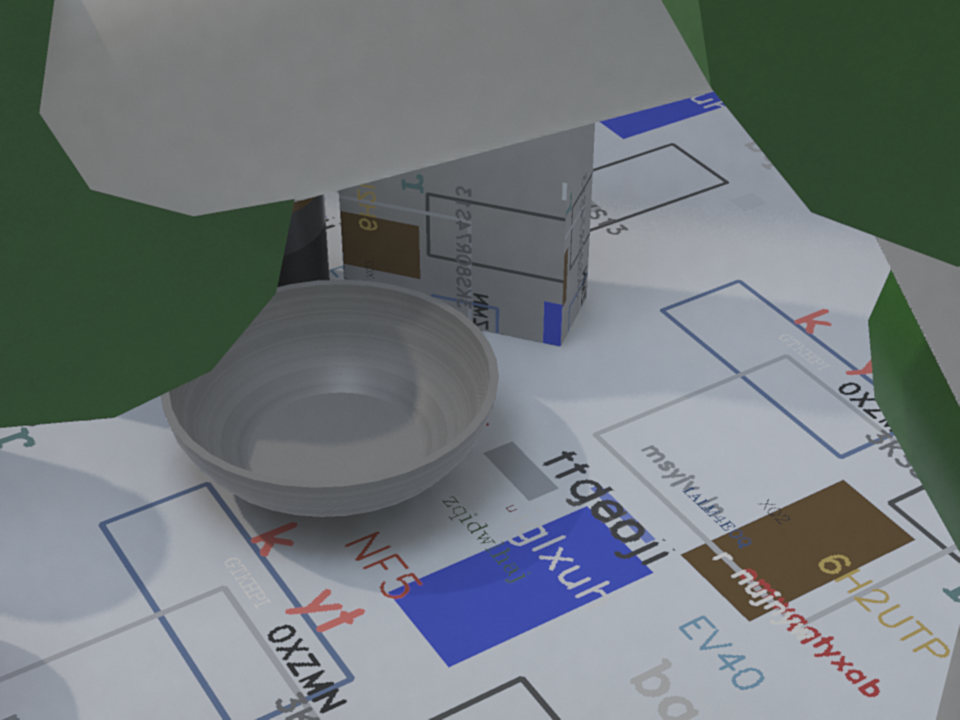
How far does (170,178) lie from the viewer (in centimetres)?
27.1

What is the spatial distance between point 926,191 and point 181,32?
116mm

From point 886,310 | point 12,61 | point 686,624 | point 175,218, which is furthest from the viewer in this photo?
point 686,624

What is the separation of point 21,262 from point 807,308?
439mm

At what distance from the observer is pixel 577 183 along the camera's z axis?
620 millimetres

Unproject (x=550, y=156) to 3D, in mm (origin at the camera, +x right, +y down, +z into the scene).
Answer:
(25, -73, 600)

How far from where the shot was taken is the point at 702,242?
709mm

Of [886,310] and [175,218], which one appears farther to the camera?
[886,310]

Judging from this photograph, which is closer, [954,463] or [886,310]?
[954,463]

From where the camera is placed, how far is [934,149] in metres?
0.180

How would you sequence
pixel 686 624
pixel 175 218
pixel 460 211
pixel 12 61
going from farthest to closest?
pixel 460 211 → pixel 686 624 → pixel 175 218 → pixel 12 61

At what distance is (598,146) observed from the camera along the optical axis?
774 millimetres

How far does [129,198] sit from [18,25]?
35mm

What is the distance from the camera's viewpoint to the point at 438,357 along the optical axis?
0.612 m

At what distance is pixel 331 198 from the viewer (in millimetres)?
737

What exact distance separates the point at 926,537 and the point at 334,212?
29.7cm

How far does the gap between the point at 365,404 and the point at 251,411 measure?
42 millimetres

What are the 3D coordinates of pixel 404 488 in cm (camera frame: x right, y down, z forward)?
(-2.5, 4.2, 54.2)

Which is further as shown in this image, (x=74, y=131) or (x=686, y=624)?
(x=686, y=624)

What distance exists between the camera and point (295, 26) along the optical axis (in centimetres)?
23.3

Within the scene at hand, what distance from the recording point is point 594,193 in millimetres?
741

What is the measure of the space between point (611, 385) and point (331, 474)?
11.6 centimetres

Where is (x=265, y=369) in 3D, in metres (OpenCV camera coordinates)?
(-0.079, 0.004, 0.617)
